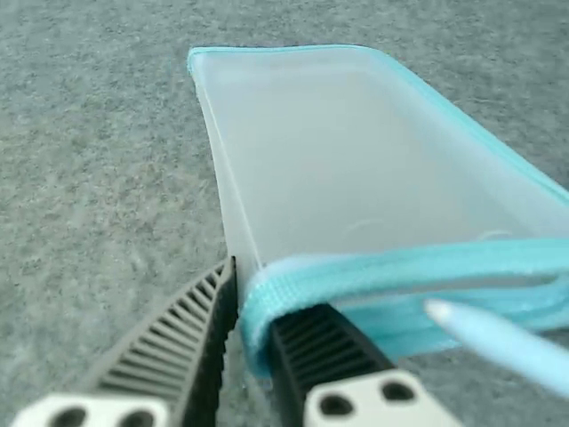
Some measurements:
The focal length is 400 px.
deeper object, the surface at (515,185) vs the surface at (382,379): surface at (515,185)
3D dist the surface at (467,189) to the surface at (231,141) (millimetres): 110
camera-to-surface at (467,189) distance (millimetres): 183
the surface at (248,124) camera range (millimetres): 200
